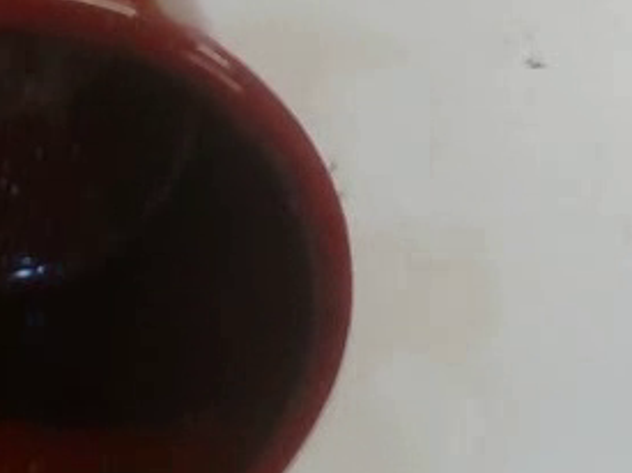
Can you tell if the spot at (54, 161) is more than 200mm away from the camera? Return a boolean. True
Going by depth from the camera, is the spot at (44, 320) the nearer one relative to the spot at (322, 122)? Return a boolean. True
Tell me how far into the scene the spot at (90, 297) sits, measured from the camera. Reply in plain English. Roughly 281mm.
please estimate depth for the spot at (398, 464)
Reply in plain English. 447mm.
